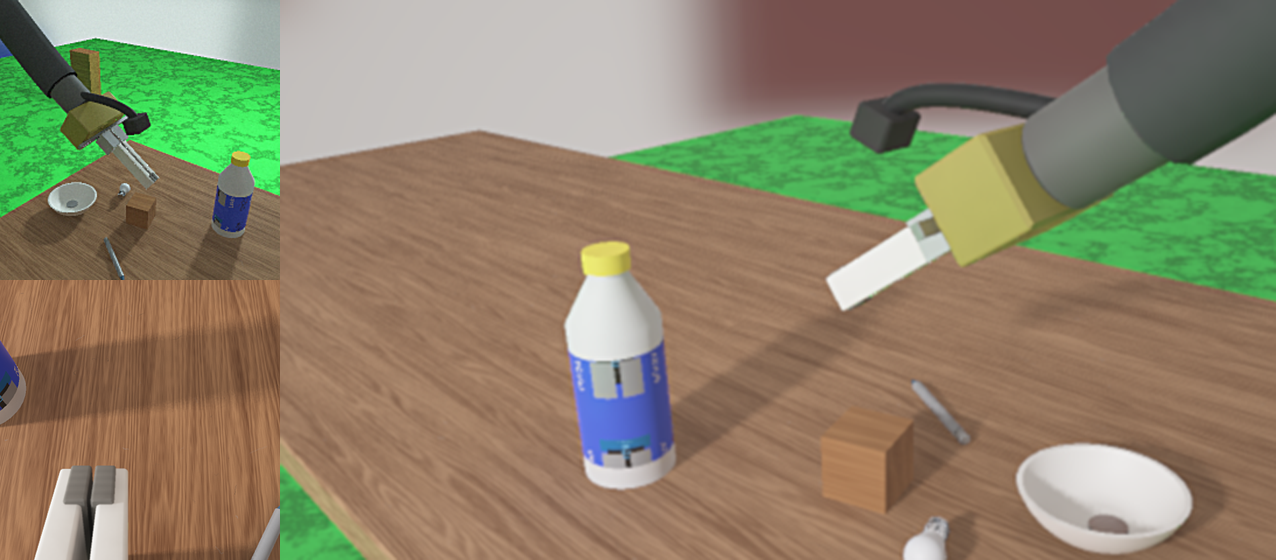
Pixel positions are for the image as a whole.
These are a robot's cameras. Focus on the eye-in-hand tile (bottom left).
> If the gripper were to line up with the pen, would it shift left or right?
right
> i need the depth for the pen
approximately 191 mm
